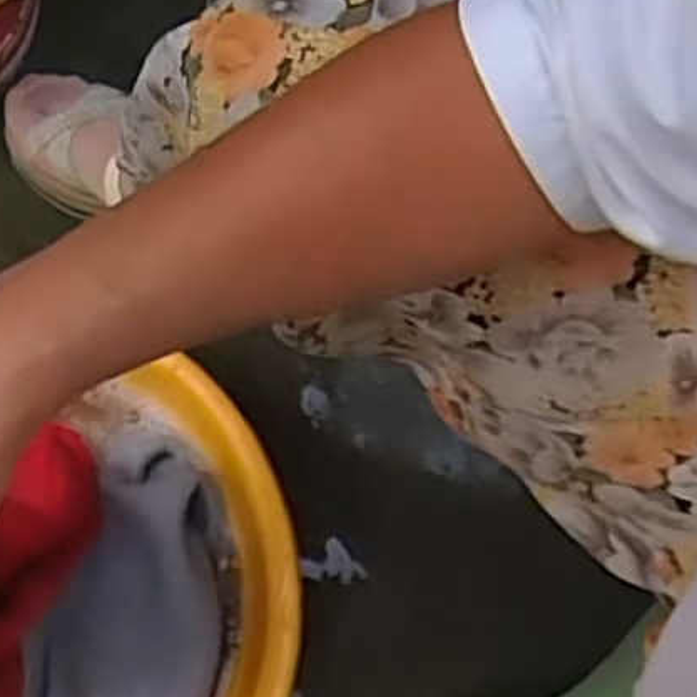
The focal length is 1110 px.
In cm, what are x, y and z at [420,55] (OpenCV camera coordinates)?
(2.2, -9.0, 33.7)

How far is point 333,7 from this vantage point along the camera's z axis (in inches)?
14.95

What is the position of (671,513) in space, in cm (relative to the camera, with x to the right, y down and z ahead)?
(12.6, 6.3, 48.2)

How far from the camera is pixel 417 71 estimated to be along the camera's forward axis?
0.333 meters

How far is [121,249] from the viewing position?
32.2 cm

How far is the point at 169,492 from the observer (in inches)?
28.41

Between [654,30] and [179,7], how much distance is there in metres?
0.716

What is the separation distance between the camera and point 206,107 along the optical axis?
41.4 cm

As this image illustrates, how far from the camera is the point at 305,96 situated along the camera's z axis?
35.0cm

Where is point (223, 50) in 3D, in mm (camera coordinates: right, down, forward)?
(-46, -109, 398)

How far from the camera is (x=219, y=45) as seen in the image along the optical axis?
400 mm

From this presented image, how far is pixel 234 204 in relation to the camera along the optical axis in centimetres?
32.4

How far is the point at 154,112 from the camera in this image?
1.683 feet

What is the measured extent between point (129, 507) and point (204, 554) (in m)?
0.056

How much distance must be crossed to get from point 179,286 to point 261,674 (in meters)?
0.414

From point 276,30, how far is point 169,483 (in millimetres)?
404

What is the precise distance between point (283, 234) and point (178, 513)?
42.8 centimetres

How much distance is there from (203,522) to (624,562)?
0.957ft
